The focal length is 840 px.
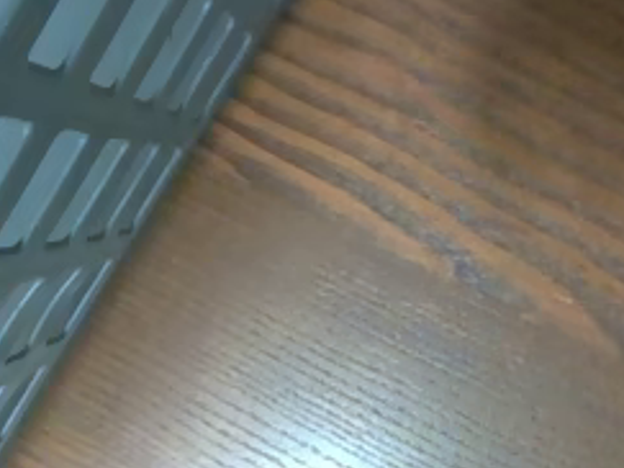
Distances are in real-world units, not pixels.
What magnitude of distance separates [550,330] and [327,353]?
74mm

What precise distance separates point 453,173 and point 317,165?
0.149 feet

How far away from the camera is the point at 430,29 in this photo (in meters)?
0.274

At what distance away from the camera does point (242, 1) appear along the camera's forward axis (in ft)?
0.806

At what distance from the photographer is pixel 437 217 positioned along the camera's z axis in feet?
0.892

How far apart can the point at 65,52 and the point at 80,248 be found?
8.7 centimetres

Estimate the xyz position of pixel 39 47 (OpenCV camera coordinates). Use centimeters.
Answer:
(-4.7, -3.3, 15.7)

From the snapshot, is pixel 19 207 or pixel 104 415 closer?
pixel 19 207

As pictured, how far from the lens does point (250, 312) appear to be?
11.25 inches

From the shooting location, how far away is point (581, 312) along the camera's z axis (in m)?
0.261

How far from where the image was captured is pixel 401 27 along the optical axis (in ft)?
0.907

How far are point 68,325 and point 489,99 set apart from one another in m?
0.154

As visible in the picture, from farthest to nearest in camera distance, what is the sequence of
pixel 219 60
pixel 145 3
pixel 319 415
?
pixel 319 415
pixel 219 60
pixel 145 3

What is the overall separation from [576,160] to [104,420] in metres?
0.183

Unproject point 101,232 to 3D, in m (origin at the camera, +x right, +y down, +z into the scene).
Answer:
(-0.060, 0.000, 0.254)

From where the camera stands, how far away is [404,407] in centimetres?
27.3

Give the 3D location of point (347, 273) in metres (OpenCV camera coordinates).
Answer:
(0.013, 0.013, 0.278)

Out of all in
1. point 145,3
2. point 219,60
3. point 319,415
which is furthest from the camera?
point 319,415

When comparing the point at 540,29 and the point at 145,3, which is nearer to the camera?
the point at 145,3

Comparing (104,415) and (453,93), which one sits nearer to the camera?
(453,93)

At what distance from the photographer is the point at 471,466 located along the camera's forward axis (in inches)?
10.53

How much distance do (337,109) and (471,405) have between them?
107 millimetres

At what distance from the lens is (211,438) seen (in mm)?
288
